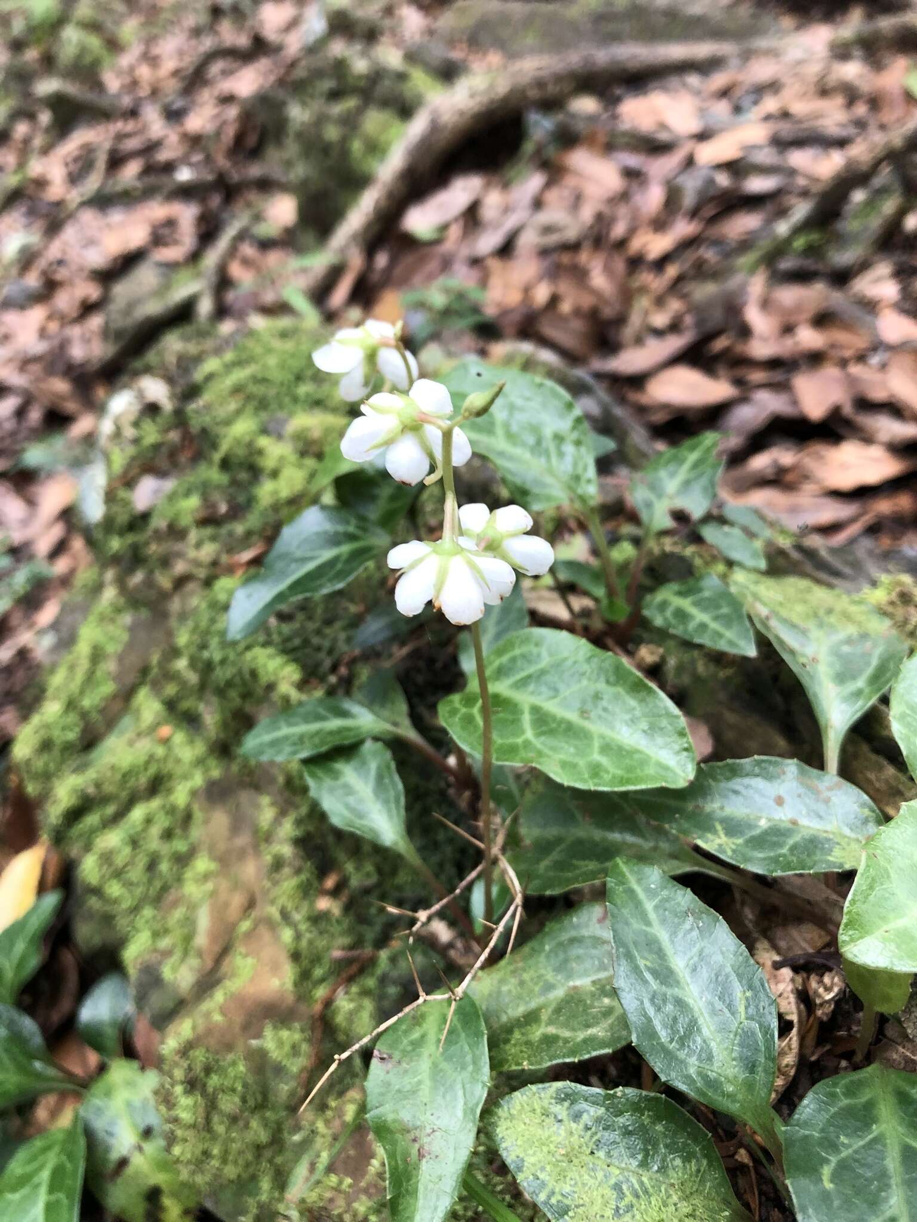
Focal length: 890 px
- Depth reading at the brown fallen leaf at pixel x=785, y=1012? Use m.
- 0.131 metres
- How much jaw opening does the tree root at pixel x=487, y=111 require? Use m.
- 0.021 metres
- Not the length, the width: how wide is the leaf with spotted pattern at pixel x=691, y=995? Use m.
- 0.018 metres
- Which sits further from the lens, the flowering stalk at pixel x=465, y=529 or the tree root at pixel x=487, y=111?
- The tree root
